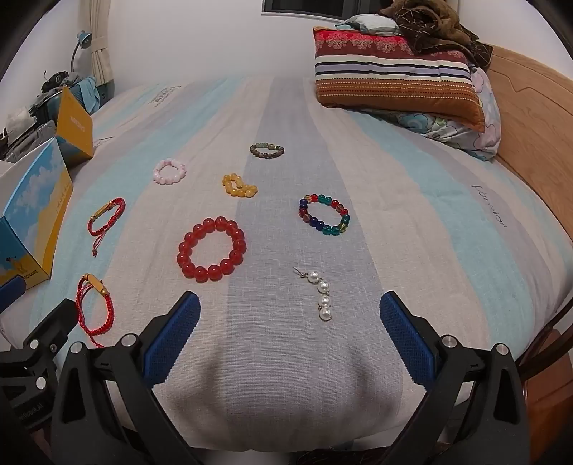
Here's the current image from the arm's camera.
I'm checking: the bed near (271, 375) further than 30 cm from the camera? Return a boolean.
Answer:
false
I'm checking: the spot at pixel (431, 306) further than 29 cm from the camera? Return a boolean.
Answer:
false
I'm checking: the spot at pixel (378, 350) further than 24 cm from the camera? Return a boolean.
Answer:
false
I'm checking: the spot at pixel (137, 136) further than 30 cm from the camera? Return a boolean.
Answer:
true
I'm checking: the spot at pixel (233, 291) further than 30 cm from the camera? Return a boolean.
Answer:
false
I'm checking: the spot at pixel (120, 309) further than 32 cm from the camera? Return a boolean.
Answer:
false
